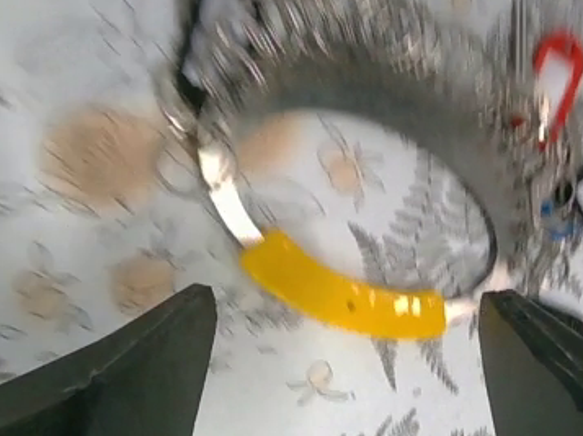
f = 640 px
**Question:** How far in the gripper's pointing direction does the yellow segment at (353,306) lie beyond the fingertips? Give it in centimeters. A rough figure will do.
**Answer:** About 3 centimeters along the axis.

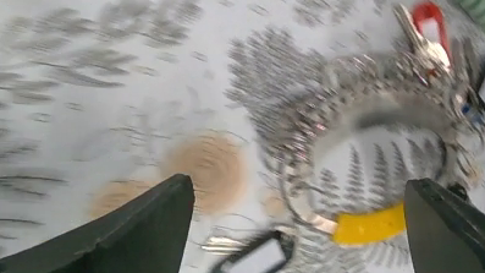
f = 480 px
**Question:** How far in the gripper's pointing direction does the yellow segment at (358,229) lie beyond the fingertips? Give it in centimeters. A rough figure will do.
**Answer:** About 5 centimeters along the axis.

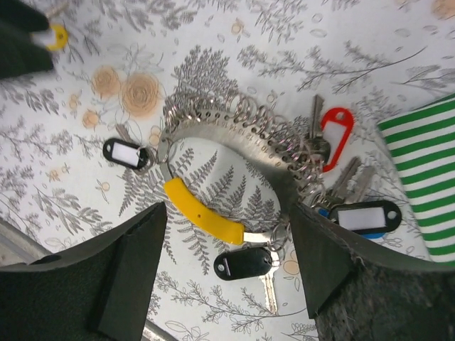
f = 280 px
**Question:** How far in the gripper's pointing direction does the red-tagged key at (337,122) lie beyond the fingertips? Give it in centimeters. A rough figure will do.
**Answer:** About 7 centimeters along the axis.

